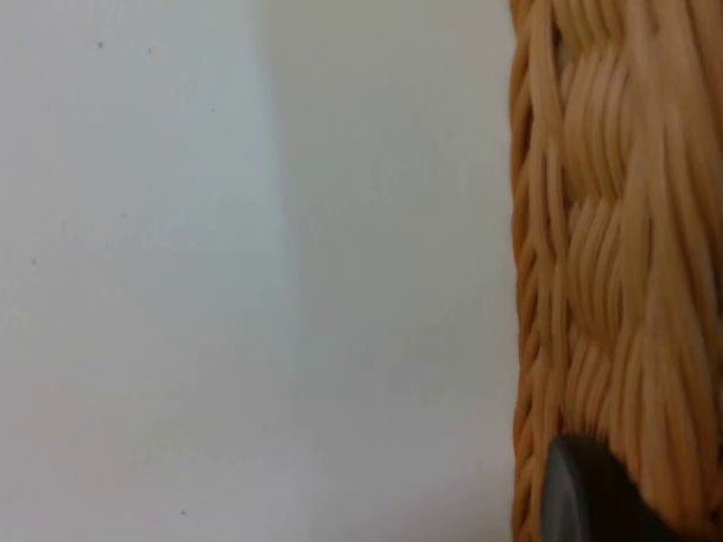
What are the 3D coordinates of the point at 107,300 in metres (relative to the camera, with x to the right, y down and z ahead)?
(-0.045, 0.005, 0.127)

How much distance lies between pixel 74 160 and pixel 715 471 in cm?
11.0

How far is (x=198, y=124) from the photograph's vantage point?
12.8cm

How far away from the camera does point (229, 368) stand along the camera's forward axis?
138mm

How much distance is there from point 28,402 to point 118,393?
15 millimetres

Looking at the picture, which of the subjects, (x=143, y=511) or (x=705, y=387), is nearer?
(x=705, y=387)

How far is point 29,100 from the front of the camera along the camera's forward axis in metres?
0.12

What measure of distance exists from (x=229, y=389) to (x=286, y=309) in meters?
0.02

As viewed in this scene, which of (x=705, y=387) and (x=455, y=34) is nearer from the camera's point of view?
(x=705, y=387)

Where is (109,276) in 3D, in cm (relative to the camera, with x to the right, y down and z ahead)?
(-4.4, 0.1, 12.6)

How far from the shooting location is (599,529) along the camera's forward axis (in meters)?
0.09

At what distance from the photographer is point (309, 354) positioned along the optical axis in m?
0.14

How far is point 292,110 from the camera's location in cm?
13.5

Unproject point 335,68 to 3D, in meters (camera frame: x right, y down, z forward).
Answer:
(-0.005, -0.039, 0.138)

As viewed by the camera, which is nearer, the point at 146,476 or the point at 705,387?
the point at 705,387

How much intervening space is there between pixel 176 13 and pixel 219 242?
4.0 centimetres

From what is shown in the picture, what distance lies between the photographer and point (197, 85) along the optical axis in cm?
12.7

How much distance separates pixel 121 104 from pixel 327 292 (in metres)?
0.05

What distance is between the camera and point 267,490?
14.6 centimetres

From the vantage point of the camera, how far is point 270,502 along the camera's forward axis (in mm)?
147

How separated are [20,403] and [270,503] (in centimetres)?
5.3
